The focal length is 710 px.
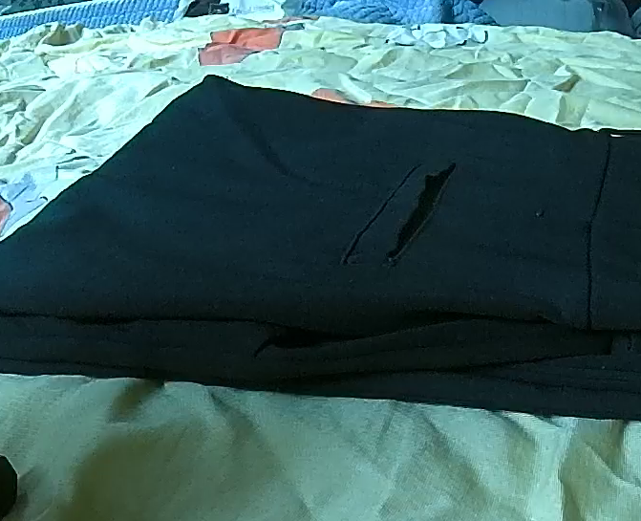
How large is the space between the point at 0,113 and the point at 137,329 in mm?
407

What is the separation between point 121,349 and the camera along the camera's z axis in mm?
208

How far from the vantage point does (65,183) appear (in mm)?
370

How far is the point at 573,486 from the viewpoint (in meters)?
0.156

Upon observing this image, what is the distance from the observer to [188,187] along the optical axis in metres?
0.297

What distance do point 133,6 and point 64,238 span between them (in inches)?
38.12

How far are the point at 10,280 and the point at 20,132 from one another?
294mm

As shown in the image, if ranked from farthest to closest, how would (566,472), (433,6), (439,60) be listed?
(433,6) → (439,60) → (566,472)

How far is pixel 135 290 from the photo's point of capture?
0.697ft

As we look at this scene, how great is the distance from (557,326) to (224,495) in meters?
0.099

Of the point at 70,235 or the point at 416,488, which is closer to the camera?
the point at 416,488

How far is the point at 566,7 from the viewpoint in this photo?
179.8cm

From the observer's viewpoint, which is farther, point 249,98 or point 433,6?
point 433,6

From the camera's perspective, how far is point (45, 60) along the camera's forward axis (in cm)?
74.5

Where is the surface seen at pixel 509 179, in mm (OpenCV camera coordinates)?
(70, -32, 265)

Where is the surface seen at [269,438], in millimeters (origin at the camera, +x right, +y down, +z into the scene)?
(-14, 45, 182)

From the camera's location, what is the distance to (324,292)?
0.652 feet

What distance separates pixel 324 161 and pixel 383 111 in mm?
50

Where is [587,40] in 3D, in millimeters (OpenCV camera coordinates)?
(242, -218, 628)

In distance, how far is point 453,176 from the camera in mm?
272

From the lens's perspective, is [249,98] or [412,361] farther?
[249,98]

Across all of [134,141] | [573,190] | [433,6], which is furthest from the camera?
[433,6]

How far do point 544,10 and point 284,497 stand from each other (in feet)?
6.224
